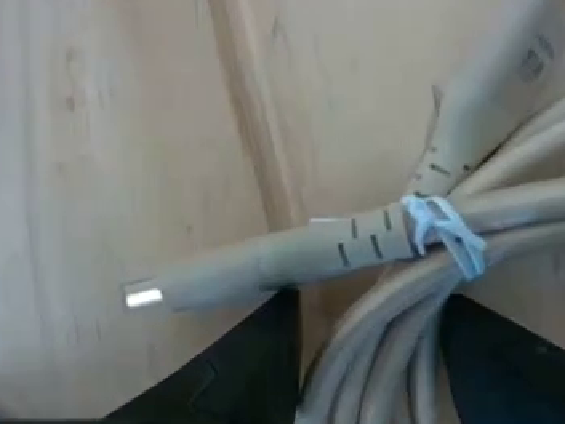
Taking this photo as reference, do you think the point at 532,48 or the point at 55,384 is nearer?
the point at 532,48

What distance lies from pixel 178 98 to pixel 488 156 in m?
0.067

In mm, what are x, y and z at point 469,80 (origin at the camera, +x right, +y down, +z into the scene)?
(36, -25, 97)

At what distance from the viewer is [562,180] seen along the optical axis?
0.094 meters

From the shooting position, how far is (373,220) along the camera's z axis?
0.097m

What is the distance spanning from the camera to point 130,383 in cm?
11.8

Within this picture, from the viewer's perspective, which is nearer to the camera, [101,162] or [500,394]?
[500,394]

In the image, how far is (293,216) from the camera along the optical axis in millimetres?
111

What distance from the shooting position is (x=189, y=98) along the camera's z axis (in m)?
0.116

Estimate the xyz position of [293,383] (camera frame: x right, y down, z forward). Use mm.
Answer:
(2, 31, 92)

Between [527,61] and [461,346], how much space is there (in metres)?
0.055

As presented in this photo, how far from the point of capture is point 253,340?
8.1 centimetres

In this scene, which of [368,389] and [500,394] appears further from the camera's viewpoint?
[368,389]

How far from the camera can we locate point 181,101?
0.116 m

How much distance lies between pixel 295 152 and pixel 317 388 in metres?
0.049

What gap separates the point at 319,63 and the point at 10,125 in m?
0.072

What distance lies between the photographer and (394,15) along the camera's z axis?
0.108 m

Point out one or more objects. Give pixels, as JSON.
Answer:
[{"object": "small white tie", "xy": [440, 236]}, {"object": "bundled strands", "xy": [360, 396]}]
